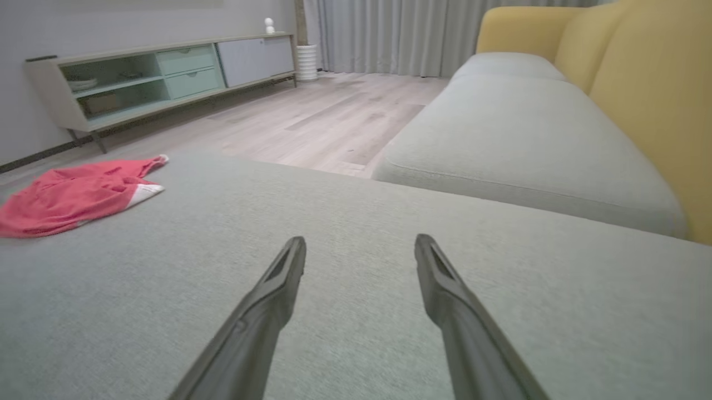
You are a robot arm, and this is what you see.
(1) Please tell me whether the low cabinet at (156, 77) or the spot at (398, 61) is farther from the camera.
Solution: The spot at (398, 61) is deeper.
